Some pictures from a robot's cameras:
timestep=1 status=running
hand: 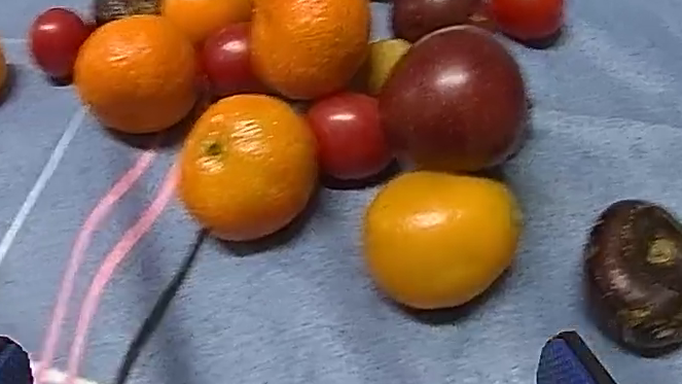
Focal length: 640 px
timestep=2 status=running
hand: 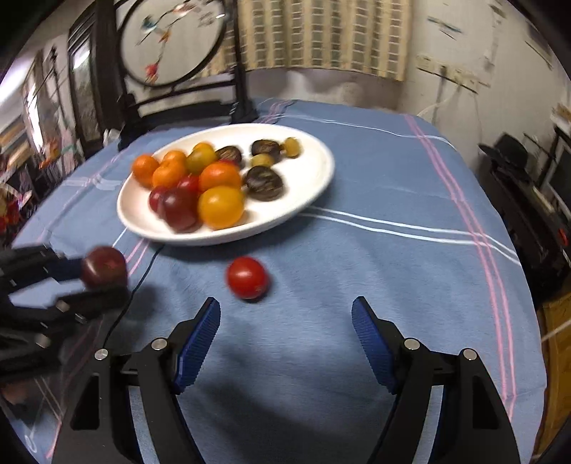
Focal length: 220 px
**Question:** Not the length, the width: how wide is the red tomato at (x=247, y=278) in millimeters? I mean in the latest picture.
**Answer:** ~31 millimetres

